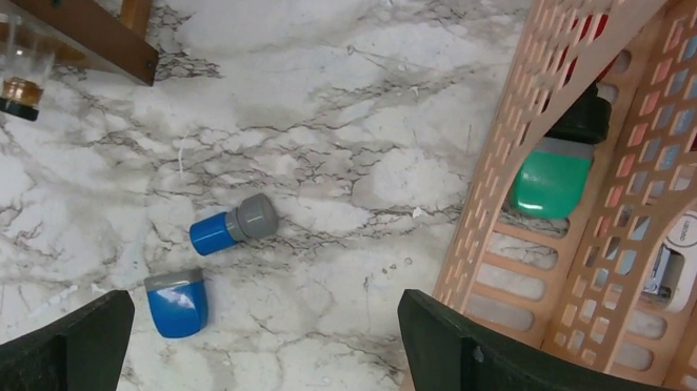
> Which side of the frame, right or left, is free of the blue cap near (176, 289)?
right
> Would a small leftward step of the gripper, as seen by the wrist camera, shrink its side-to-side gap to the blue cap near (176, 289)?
yes
